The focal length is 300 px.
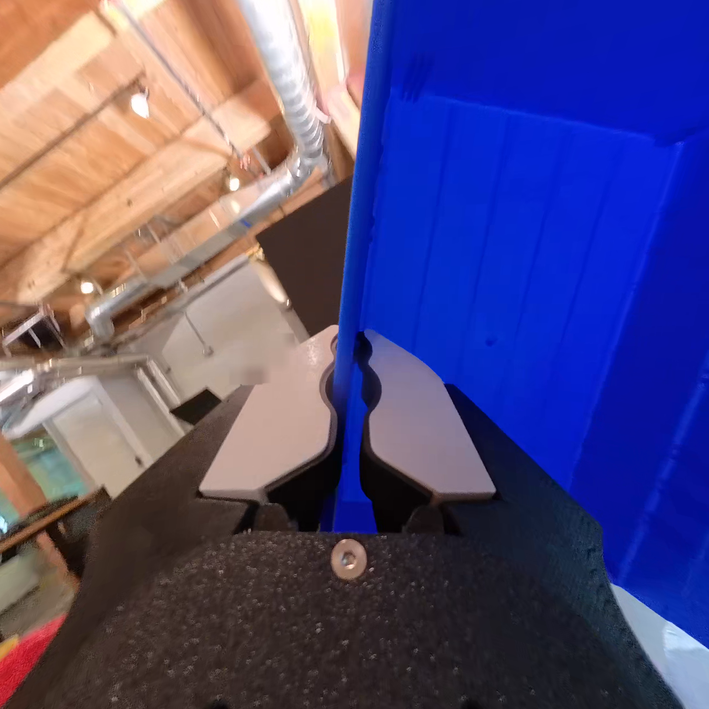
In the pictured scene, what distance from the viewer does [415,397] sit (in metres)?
0.088

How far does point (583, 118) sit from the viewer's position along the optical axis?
16.7 cm

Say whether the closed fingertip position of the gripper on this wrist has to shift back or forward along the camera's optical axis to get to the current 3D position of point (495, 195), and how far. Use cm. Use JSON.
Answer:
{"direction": "forward", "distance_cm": 3.5}

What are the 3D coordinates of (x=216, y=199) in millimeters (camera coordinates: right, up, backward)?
(-1759, 1981, -3805)

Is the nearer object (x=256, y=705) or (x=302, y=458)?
(x=256, y=705)

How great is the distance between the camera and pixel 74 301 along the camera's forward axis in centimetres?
400.0

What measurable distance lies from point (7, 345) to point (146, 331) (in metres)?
1.359

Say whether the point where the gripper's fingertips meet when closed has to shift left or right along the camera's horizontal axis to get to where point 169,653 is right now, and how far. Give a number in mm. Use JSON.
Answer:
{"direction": "left", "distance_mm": 24}

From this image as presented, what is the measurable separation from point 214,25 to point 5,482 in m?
4.584

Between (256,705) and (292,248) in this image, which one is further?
(292,248)

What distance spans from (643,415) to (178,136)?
371.2cm

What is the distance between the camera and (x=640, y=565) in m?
0.188

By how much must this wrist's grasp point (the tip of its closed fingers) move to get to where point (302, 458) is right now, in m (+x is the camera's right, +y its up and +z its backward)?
(-0.011, -0.034, 0.074)

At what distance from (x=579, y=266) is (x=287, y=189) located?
10.997 feet

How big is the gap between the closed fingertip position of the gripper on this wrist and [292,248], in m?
0.429

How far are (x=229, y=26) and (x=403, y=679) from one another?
3.413 metres

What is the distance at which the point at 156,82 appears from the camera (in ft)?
7.372

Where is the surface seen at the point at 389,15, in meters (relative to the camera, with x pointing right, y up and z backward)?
(0.009, 0.088, -0.077)

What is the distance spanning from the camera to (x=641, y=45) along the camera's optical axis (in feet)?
0.430

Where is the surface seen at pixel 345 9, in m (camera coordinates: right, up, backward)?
(-0.061, 2.247, -1.937)

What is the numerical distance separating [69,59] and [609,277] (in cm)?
265.1

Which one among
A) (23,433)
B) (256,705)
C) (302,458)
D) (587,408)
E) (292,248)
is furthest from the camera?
(23,433)

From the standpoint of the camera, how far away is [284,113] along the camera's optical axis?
222.6 centimetres

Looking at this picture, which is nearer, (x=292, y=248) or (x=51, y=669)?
(x=51, y=669)

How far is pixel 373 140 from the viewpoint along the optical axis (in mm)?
86

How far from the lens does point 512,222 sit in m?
0.183

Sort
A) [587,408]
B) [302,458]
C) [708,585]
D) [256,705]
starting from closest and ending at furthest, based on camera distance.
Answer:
[256,705] → [302,458] → [708,585] → [587,408]
